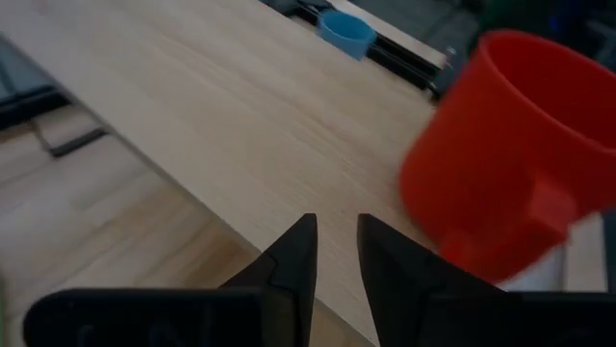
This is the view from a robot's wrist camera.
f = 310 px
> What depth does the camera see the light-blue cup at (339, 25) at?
About 44.4 cm
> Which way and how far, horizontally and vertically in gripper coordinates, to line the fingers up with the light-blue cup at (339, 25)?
Right: 3.0 cm; up: 10.7 cm
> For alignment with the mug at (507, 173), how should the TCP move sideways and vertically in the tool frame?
Right: 7.0 cm; up: 1.4 cm
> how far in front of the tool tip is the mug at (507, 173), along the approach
About 2.2 cm
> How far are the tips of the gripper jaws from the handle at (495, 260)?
About 7.5 cm
